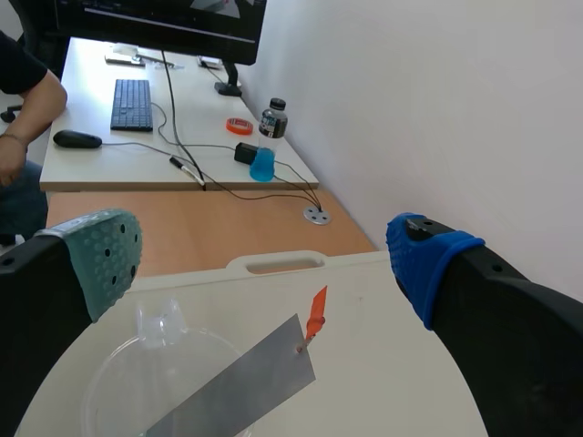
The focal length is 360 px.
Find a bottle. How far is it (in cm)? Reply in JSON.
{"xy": [266, 137], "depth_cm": 91.1}
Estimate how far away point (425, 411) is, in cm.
32.0
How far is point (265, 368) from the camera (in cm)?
20.3
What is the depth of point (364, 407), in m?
0.309
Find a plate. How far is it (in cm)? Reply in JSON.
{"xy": [150, 382], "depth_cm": 27.6}
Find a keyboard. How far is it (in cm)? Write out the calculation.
Position in the image: (132, 103)
Opposite edges: (113, 105), (150, 105)
Apparent span = 150 - 113 = 37 px
True span ≈ 10.9 cm
Depth = focal length * true span / apparent span = 360 * 10.9 / 37 = 106.1 cm
